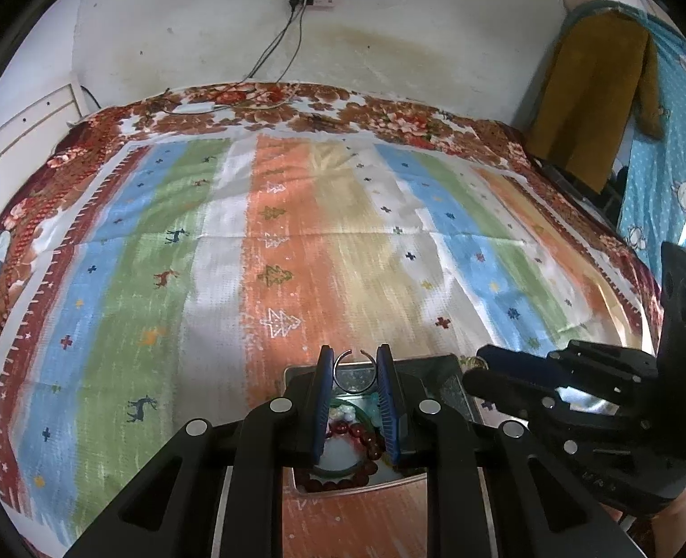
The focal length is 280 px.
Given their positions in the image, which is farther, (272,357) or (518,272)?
(518,272)

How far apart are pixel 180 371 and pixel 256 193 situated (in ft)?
1.041

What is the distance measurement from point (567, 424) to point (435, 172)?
68.9 cm

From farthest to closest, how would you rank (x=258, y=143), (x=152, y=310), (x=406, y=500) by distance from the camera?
(x=258, y=143) > (x=152, y=310) > (x=406, y=500)

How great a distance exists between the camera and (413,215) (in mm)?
463

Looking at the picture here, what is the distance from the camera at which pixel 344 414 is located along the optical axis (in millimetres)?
217

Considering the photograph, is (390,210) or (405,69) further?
(405,69)

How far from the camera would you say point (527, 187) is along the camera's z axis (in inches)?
32.47

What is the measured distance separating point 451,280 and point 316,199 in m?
0.254

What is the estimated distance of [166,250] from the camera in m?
0.311

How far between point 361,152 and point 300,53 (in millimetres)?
559

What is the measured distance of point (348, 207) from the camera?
44.6 cm

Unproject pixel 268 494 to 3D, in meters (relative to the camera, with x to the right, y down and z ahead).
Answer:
(-0.016, 0.044, 0.043)

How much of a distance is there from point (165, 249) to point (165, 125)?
0.593 m

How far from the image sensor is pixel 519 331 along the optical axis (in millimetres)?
328

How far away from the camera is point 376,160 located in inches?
24.07

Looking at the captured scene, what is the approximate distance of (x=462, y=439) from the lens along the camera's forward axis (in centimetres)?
5.9

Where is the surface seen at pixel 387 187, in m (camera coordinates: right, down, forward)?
(0.087, -0.181, 0.521)

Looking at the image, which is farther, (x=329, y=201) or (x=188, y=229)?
(x=329, y=201)

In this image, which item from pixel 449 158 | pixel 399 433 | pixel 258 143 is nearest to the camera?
pixel 399 433

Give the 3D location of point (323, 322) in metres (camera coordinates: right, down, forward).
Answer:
(-0.021, 0.045, 0.289)

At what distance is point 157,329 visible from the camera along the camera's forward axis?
235mm

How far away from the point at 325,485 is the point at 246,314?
181 mm
